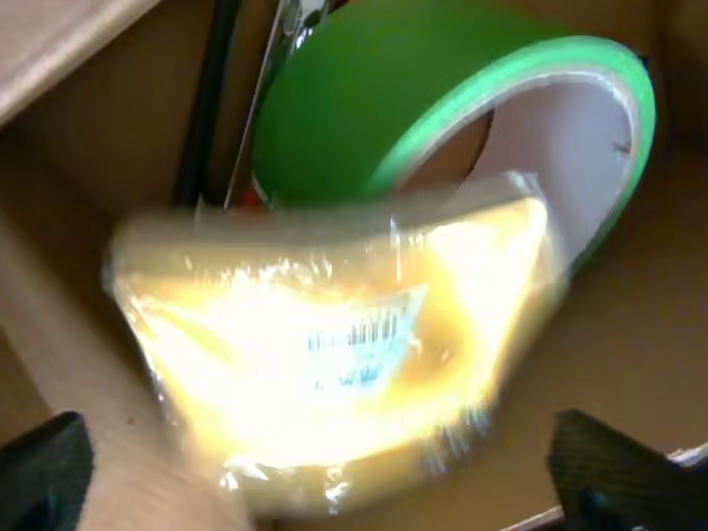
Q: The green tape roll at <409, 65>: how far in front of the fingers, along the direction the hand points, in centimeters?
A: 2.8
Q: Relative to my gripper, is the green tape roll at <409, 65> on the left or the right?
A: right
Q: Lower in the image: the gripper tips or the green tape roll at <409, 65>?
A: the gripper tips
